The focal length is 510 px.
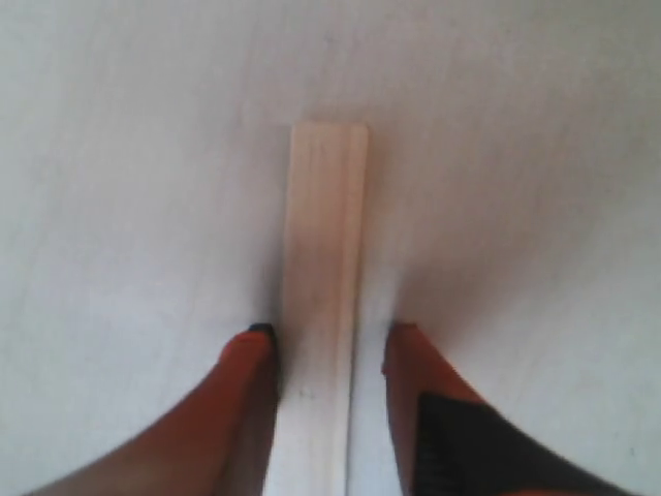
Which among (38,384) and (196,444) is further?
(38,384)

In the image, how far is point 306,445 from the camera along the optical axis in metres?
0.13

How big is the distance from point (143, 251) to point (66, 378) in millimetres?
39

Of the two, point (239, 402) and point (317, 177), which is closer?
point (239, 402)

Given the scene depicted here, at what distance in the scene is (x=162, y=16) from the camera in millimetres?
118

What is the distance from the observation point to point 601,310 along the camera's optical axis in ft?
0.38

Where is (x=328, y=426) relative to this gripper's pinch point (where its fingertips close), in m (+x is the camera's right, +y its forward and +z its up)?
(-0.002, 0.004, -0.017)

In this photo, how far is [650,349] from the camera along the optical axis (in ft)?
0.38

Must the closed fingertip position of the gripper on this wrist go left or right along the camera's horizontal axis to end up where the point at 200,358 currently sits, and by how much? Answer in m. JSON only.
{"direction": "left", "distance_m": 0.033}

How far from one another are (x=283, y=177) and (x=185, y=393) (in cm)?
5.9

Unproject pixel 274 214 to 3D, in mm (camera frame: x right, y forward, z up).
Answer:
(-13, 120, 3)

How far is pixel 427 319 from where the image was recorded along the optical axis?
119 millimetres

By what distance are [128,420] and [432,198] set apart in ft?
0.31

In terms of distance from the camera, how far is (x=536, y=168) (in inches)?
4.42

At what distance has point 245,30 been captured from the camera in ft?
0.38

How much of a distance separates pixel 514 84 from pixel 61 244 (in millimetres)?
113

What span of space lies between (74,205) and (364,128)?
73 mm

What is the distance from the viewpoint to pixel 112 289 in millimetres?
126

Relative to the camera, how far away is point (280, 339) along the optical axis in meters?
0.12

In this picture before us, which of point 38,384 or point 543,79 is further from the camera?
point 38,384

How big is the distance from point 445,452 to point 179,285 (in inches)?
3.06

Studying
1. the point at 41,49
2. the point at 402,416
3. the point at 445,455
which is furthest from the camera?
the point at 41,49

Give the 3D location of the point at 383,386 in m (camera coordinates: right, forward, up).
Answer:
(0.013, 0.122, -0.039)

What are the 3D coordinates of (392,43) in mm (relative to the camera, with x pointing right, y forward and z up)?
(14, 111, 39)

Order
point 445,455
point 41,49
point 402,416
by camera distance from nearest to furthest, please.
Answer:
point 445,455, point 402,416, point 41,49

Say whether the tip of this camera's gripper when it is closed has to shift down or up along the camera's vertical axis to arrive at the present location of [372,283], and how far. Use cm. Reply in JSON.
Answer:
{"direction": "up", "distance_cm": 1.8}

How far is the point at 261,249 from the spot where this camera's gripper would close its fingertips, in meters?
0.03
